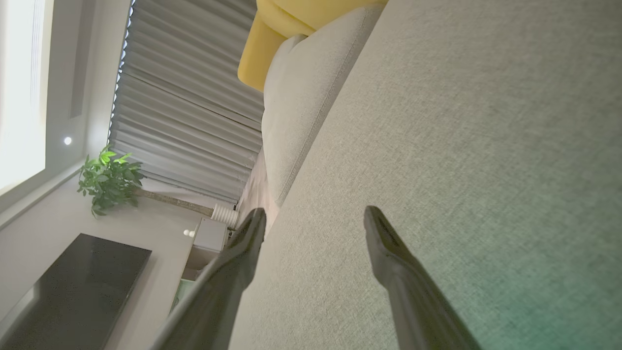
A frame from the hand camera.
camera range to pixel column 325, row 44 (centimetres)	66
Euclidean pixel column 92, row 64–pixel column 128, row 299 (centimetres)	282
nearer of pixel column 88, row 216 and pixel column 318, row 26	pixel column 318, row 26
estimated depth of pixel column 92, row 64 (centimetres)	297
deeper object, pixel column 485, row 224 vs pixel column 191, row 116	pixel column 191, row 116
